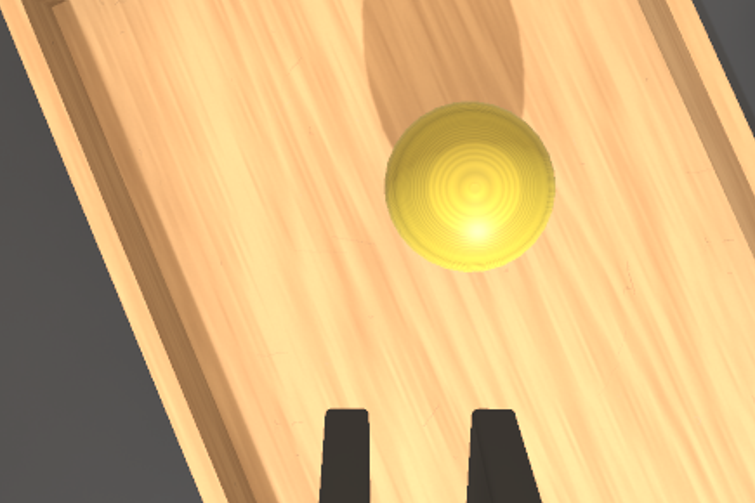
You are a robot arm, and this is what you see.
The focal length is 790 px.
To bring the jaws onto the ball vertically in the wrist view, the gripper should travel 29 millimeters up.
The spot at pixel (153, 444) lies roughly 112 millimeters from the fingertips.
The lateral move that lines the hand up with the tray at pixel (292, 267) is 27 millimeters to the left.
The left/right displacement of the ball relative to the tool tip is 14 millimeters to the right.
